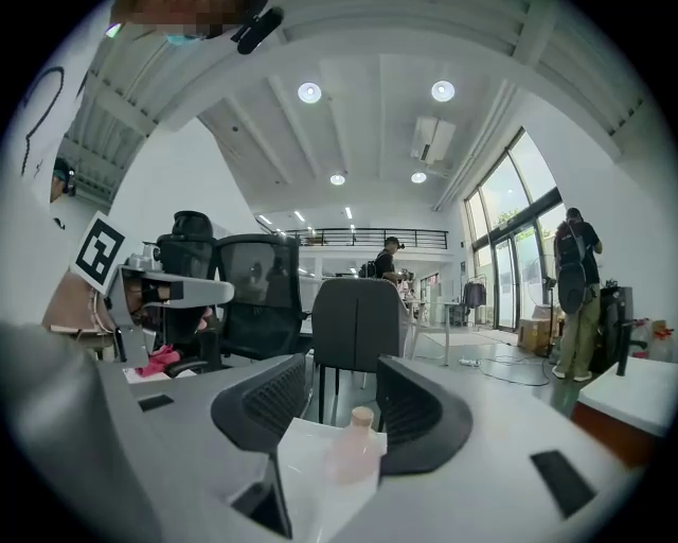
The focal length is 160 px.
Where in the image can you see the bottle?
[354,444]

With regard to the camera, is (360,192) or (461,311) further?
(360,192)

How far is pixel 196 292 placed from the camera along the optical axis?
0.14m

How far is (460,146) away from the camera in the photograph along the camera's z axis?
331.8 cm

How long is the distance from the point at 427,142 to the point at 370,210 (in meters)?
3.12

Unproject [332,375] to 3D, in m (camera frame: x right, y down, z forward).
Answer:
(-0.072, 0.918, 1.296)

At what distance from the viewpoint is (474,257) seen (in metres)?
4.30

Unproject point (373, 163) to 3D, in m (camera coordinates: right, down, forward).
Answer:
(1.184, -3.919, 4.967)

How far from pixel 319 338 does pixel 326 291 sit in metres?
0.23

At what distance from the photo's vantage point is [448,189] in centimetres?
449.8

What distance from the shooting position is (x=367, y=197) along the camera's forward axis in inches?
228.74

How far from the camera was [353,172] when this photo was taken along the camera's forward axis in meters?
5.45

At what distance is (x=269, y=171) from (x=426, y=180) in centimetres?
601.6

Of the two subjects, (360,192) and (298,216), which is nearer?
(360,192)

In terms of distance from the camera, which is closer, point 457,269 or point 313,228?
point 457,269

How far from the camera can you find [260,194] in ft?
19.95

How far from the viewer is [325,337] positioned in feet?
2.23

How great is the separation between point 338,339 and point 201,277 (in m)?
0.83
